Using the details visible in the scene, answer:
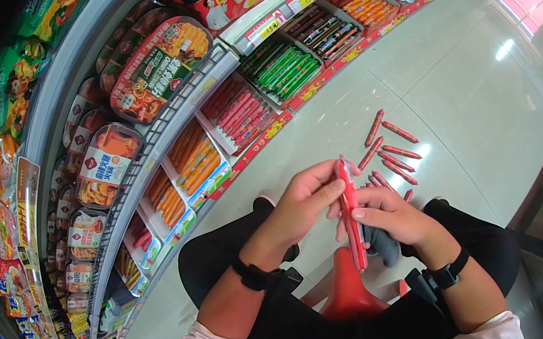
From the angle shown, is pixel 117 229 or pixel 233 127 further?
pixel 233 127

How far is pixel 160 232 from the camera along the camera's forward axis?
81.1 cm

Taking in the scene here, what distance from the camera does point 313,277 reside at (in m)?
0.863

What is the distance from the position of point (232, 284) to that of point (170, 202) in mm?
622

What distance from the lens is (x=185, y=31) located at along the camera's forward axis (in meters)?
0.340

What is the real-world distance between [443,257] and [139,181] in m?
0.633

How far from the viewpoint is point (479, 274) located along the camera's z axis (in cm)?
19.9

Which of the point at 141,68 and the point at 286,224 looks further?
the point at 141,68

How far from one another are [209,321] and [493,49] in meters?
1.643

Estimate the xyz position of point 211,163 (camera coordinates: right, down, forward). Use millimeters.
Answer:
(-203, -23, 743)

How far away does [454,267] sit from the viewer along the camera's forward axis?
0.751 feet

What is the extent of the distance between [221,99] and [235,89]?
0.207 ft

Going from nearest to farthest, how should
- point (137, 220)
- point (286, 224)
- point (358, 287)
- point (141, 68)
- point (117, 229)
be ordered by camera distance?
point (286, 224)
point (141, 68)
point (117, 229)
point (358, 287)
point (137, 220)

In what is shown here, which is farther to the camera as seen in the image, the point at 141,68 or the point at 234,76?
the point at 234,76

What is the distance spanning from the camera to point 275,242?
29.8cm

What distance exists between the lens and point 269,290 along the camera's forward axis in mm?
330

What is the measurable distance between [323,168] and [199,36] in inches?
13.30

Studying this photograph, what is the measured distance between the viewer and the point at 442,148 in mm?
727

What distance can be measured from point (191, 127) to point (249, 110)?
22.5 cm

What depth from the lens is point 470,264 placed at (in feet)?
0.711

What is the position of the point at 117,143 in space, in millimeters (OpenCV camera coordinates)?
(-333, -63, 402)

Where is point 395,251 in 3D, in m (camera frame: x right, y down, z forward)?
(0.170, 0.113, 0.266)

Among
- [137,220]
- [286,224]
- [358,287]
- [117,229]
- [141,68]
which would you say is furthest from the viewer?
[137,220]
